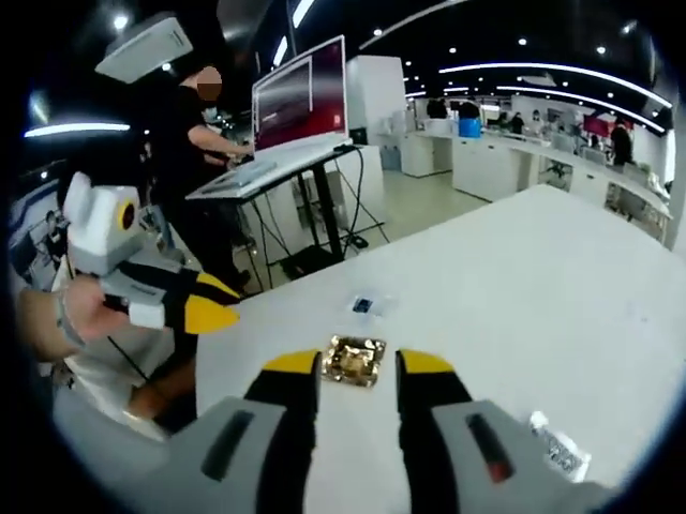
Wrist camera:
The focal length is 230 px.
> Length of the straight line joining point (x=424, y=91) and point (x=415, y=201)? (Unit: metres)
roughly 3.693 metres
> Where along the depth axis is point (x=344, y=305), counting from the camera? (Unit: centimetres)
roughly 30.2 centimetres
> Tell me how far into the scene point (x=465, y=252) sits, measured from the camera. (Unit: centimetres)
roughly 36.2 centimetres
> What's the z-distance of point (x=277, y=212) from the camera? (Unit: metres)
roughly 1.645 metres
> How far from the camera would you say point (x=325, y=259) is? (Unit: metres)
roughly 1.531 metres
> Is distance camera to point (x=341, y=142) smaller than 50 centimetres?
yes
